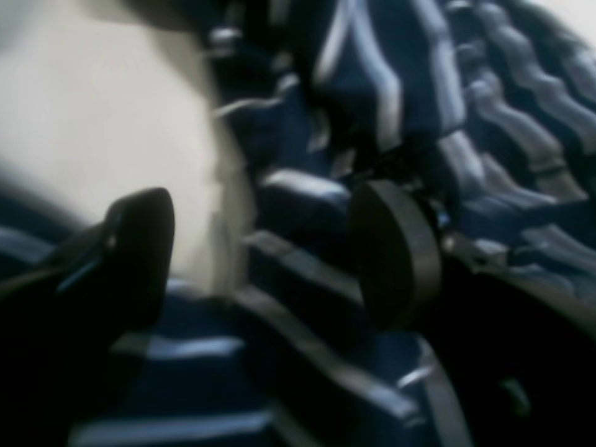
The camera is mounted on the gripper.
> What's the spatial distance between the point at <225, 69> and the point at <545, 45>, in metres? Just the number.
0.166
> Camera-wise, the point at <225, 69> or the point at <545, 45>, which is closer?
point at <225, 69>
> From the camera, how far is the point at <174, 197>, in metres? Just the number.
0.153
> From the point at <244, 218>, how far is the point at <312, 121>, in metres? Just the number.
0.055
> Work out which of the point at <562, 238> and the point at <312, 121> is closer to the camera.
point at <312, 121>
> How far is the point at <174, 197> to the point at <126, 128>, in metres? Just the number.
0.037
